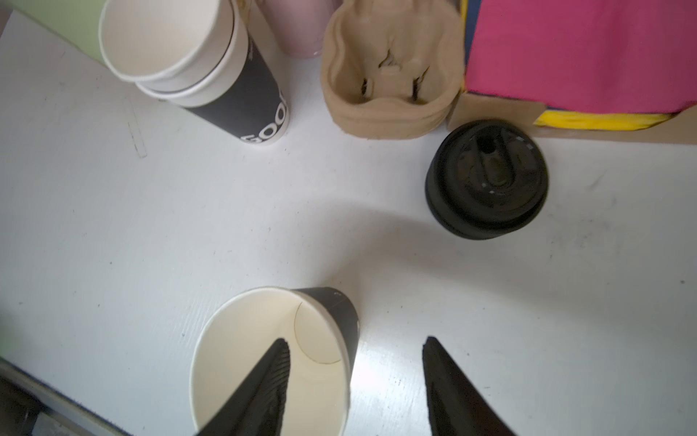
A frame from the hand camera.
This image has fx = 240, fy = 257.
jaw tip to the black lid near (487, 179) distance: 16.3 centimeters
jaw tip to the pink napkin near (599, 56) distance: 25.3 centimeters
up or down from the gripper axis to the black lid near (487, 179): up
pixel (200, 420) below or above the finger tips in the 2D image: below
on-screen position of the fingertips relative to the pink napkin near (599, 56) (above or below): below
